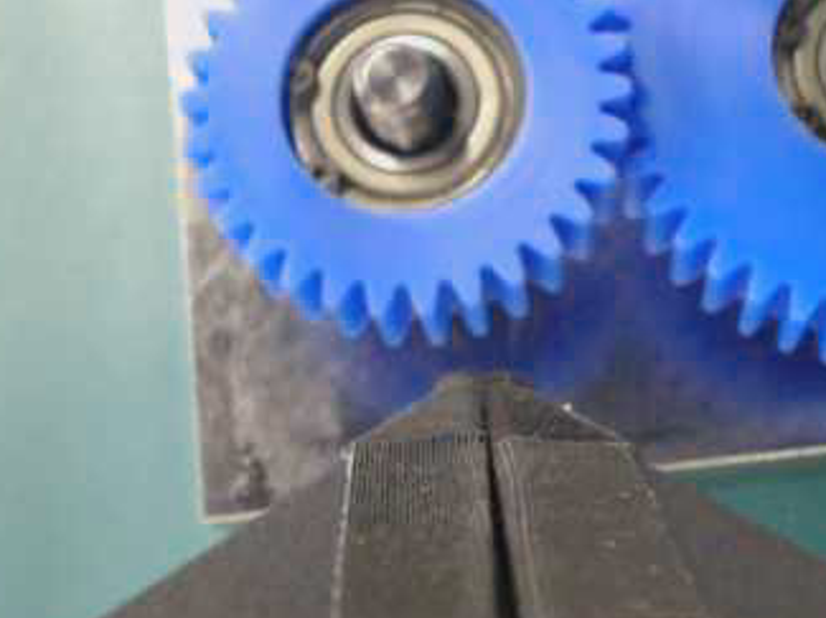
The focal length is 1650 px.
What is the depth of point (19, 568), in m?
0.295
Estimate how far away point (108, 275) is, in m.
0.305
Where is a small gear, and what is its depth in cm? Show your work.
Location: (410, 133)
Opposite edges: (210, 24), (606, 197)
Span in pixels = √((606 − 210)² + (197 − 24)²) = 432 px
True span ≈ 6.2 cm
Distance from the camera = focal length × true span ÷ span in pixels = 1650 × 6.2 ÷ 432 = 23.7 cm
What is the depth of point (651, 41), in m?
0.236
